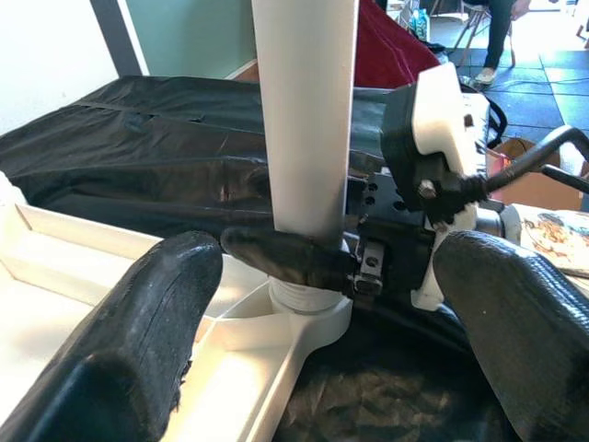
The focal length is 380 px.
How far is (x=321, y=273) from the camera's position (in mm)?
201

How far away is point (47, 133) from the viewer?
2.060 feet

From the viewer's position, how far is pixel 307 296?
227mm

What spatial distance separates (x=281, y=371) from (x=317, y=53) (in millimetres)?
165

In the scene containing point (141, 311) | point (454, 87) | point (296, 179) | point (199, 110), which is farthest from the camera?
point (199, 110)

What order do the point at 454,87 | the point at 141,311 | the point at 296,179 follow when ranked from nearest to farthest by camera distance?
the point at 141,311 < the point at 454,87 < the point at 296,179

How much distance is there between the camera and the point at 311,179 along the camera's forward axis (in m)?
0.19

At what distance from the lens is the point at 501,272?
7.5 centimetres

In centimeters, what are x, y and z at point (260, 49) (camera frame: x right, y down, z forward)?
(-1.7, -7.8, 17.1)

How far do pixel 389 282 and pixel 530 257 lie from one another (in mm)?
135

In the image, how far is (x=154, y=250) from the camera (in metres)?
0.08

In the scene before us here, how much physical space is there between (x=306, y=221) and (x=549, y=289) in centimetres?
14.8

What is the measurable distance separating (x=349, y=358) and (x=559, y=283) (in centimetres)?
19.1

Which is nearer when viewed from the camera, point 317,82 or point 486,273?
point 486,273

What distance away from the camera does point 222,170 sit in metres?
0.44

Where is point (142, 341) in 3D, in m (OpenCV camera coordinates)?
(-0.026, 0.020, 0.061)

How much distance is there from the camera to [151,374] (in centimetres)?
6.3

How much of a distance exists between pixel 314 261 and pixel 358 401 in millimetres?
89

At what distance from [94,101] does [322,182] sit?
0.72 meters

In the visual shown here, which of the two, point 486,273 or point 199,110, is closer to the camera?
point 486,273

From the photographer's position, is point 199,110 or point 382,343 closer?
point 382,343

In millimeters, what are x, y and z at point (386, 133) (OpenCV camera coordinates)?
(37, -36, 156)

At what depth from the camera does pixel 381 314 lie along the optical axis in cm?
25.6
